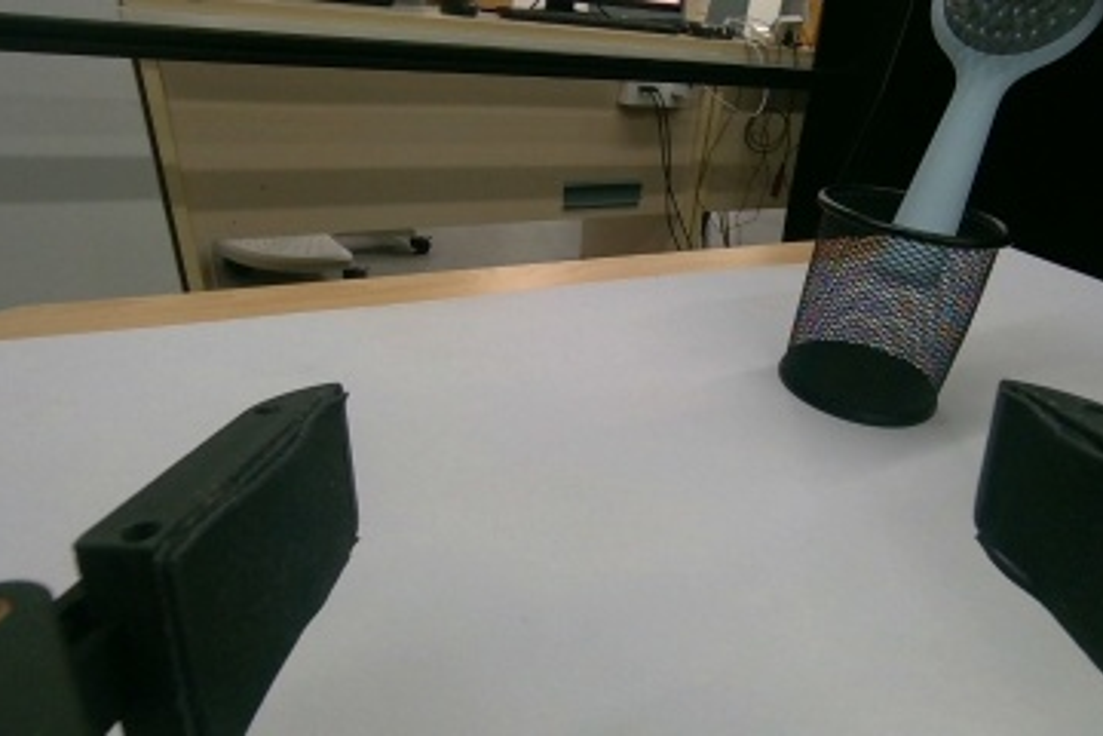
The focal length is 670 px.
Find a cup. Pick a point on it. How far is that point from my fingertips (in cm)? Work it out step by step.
Where the fingertips would meet: pixel (652, 406), depth ≈ 11.2 cm
Cup: pixel (896, 280), depth ≈ 29.4 cm
Forward = object depth − fingertip depth = 29.4 − 11.2 = 18.2 cm
Right of the fingertips ≈ 12.5 cm
Down from the fingertips ≈ -4.5 cm
Straight-line distance = √(forward² + right² + down²) = √(18.2² + 12.5² + (-4.5)²) = 22.5 cm
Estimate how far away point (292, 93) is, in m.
1.197
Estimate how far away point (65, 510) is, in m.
0.219
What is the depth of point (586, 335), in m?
0.380
